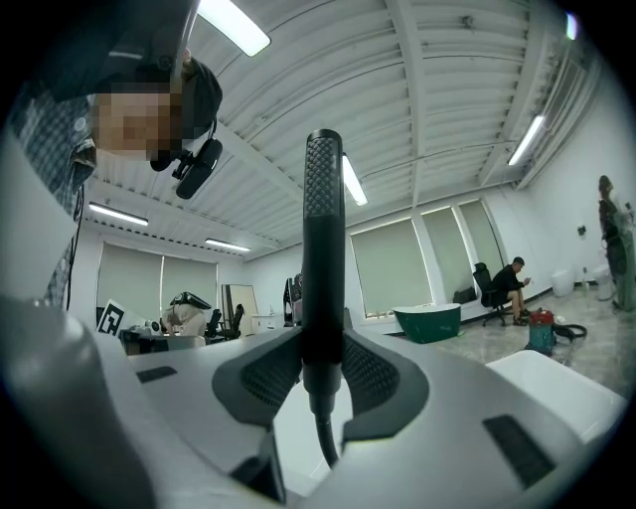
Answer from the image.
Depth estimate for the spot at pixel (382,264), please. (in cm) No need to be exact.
358 cm.
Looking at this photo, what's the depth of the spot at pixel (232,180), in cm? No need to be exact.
207 cm.
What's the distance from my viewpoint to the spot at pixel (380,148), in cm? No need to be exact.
189 cm.
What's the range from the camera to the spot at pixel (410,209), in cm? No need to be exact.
334 cm.
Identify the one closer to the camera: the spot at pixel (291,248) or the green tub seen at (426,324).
The green tub seen at (426,324).
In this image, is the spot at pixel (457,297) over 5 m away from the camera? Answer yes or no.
No.
